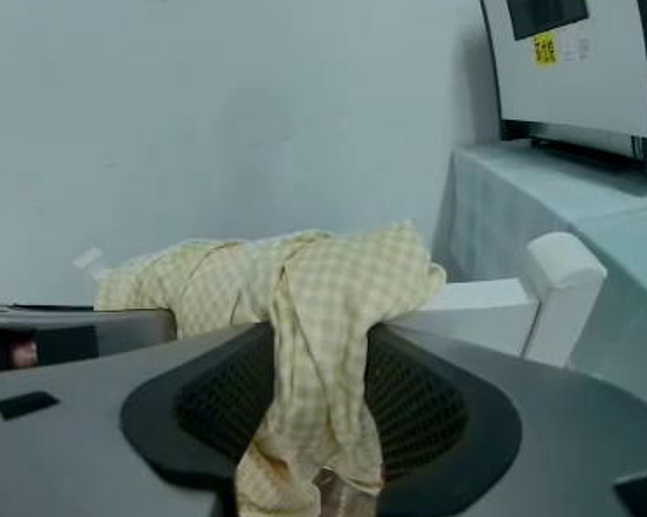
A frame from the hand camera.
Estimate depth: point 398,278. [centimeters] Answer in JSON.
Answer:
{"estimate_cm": 11.4}
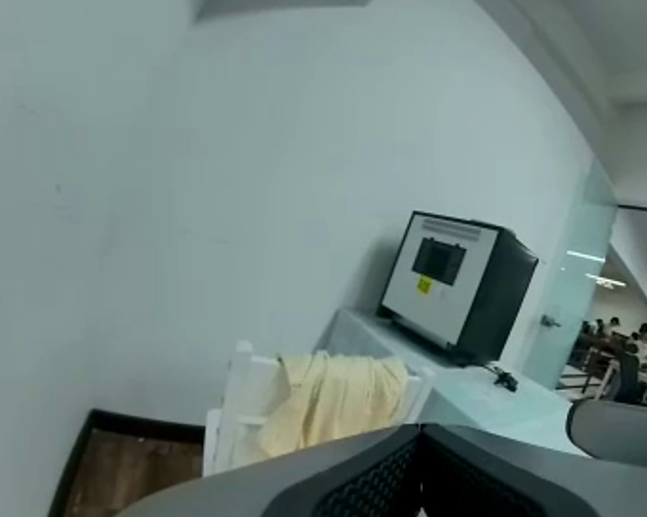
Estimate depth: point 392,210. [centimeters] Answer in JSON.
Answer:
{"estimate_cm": 123.8}
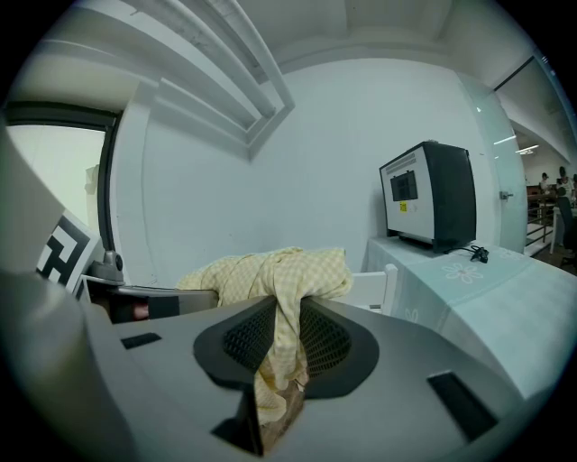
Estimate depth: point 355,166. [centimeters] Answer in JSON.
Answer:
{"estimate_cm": 92.8}
